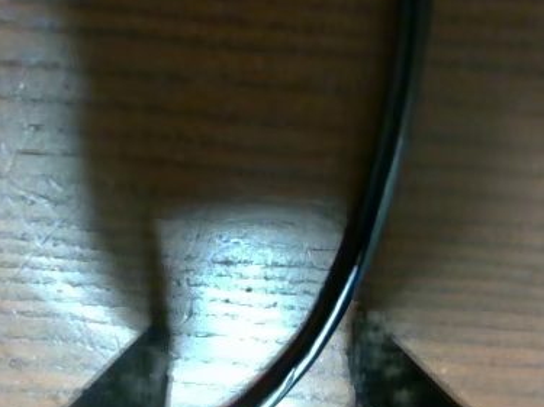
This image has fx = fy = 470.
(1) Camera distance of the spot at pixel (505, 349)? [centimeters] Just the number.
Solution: 10.4
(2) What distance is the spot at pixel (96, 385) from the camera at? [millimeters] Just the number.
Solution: 70
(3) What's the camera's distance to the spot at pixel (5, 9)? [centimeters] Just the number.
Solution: 6.4
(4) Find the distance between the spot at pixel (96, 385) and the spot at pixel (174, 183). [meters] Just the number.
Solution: 0.034
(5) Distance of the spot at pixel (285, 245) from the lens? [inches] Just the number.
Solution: 3.4
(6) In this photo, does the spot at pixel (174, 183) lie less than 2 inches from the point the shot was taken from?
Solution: No.
